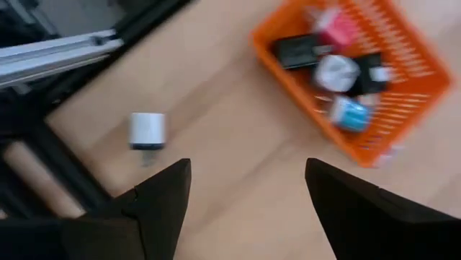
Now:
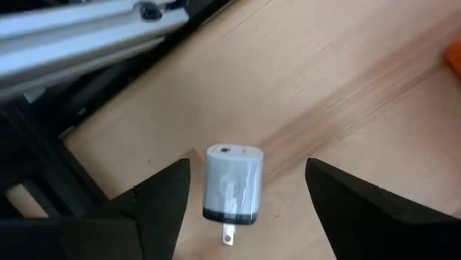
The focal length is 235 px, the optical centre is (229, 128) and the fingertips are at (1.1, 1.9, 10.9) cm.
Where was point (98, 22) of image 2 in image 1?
[65, 46]
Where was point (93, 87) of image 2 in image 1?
[64, 86]
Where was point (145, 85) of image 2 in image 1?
[95, 85]
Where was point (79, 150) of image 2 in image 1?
[57, 122]
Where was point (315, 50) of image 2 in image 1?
[191, 60]
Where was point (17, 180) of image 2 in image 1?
[13, 139]
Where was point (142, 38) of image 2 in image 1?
[95, 54]
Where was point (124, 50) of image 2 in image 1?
[83, 61]
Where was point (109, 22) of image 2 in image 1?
[73, 46]
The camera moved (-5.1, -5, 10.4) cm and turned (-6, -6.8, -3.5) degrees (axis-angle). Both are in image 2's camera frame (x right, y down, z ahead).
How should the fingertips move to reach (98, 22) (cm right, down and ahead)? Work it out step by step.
Same point in image 1: (65, 46)
Lens distortion: small
Corrected for the turn = (65, 46) rotated by (6, 6.8, 3.5) degrees = (103, 15)
Disparity in y = 15 - 22 = -7 px, too small to triangulate
Estimated depth: about 9.1 cm
Right of the camera = (x - centre x) * depth / focal length = (98 - 229) * 9.1 / 235 = -5.1 cm
Down from the camera = (y - centre y) * depth / focal length = (22 - 128) * 9.1 / 235 = -4.1 cm
Offset = (right, down, depth) - fingertips = (-5.1, -4.1, 9.1) - (1.1, 1.9, 10.9) = (-6.2, -6.0, -1.8) cm
Would closing now pinch that exact spot? no
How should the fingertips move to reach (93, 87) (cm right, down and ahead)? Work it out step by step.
Same point in image 1: (64, 86)
Lens distortion: small
Corrected for the turn = (64, 86) rotated by (6, 6.8, 3.5) degrees = (102, 55)
Disparity in y = 55 - 87 = -32 px
Pixels from centre = 55 - 128 = -73 px
Depth = (focal length * move down - pixels from centre * move ahead) / disparity = (235 * (-5) - (-73) * 10.4) / (-32) = (-1175 - (-759.2)) / (-32) = -415.8 / (-32) = 13.0 cm
Right of the camera = (x - centre x) * depth / focal length = (93 - 229) * 13.0 / 235 = -7.5 cm
Down from the camera = (y - centre y) * depth / focal length = (87 - 128) * 13.0 / 235 = -2.3 cm
Offset = (right, down, depth) - fingertips = (-7.5, -2.3, 13.0) - (1.1, 1.9, 10.9) = (-8.6, -4.2, 2.1) cm
Would closing now pinch that exact spot? no
